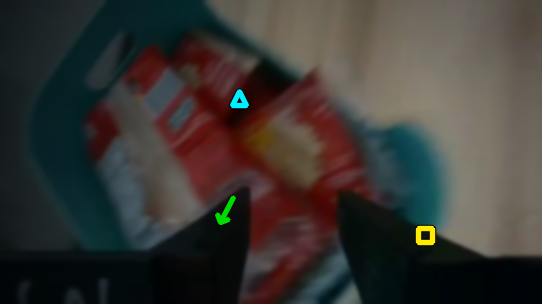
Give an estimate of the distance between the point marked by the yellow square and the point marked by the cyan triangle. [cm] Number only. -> 14.0
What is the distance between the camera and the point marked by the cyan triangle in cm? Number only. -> 18.0
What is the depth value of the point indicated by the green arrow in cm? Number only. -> 7.4
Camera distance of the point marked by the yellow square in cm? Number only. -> 6.7
